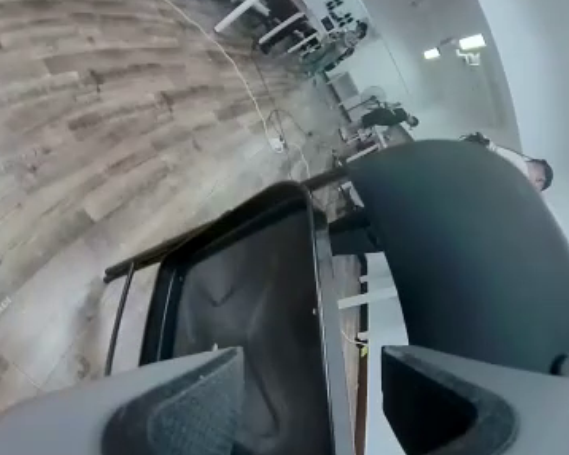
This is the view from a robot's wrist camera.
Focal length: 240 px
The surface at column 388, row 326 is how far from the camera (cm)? Its depth is about 196.3 cm.
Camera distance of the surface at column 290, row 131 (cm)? I'd estimate 253.8 cm.
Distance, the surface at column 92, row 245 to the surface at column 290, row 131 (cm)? The distance is about 226.9 cm.
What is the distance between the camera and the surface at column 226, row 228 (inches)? Roughly 16.4 in from the viewpoint.
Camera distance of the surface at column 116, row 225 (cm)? Its depth is about 77.2 cm.
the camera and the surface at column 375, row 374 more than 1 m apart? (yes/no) yes
